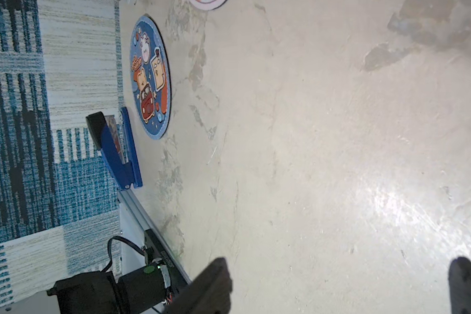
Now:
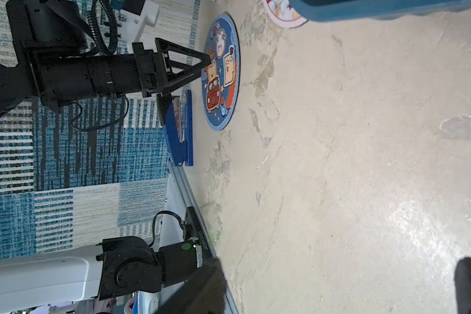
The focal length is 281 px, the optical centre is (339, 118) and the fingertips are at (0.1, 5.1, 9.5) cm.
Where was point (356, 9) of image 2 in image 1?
out of view
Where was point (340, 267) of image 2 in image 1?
[302, 230]
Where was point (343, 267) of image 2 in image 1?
[304, 229]
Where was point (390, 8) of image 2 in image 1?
out of view
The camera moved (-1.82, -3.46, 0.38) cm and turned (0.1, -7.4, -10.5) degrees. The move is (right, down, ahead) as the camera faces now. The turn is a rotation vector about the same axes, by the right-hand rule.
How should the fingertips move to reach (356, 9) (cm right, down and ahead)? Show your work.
In image 1: out of view, so can't triangulate
Depth by eye ≈ 13.1 cm
Right of the camera ≈ 0.8 cm
Down from the camera ≈ -4.7 cm
From the fingertips = (right, down, depth) − fingertips = (0.8, -4.7, 13.1) − (0.1, 5.1, 9.5) = (0.7, -9.8, 3.6) cm
Between the fingers? no
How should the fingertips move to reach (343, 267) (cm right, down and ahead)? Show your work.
In image 1: (304, 229)
Lens distortion: small, but non-square pixels can throw off triangulation
Depth by eye ≈ 24.6 cm
Right of the camera ≈ 0.3 cm
Down from the camera ≈ 12.1 cm
From the fingertips = (right, down, depth) − fingertips = (0.3, 12.1, 24.6) − (0.1, 5.1, 9.5) = (0.2, 7.0, 15.1) cm
Between the fingers? no
